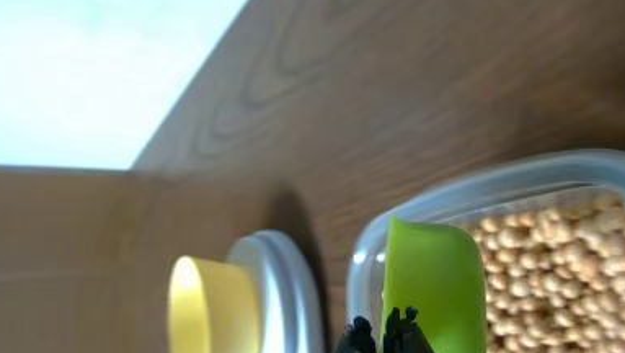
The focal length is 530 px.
In camera coordinates, the spot at column 75, row 182 has a depth of 115.2 cm.
In camera coordinates, the spot at column 374, row 56 has a depth of 36.1 cm.
In camera coordinates, the spot at column 227, row 296 has a depth of 41.2 cm.
In camera coordinates, the spot at column 565, row 229 has a depth of 17.0 cm.
In camera coordinates, the spot at column 382, row 200 has a depth of 34.7 cm.
In camera coordinates, the spot at column 509, row 200 has a depth of 16.7 cm.
